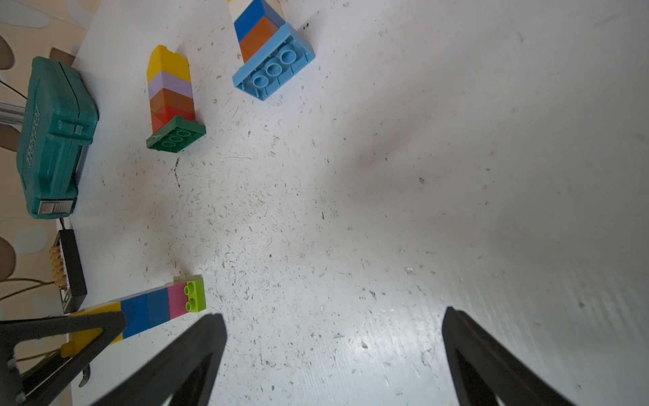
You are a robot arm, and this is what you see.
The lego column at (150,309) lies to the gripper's left.
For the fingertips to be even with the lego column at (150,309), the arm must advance 91 millimetres.
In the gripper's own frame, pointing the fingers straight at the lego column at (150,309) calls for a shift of 179 millimetres left and 104 millimetres down.
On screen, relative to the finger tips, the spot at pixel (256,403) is lower.
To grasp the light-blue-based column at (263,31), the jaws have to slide left.
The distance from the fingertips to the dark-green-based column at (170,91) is 283 millimetres.
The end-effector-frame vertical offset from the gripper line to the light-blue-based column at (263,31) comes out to 117 millimetres up.
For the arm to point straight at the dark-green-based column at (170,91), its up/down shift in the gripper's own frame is 74 millimetres up.
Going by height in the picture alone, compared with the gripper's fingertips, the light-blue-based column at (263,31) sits higher.
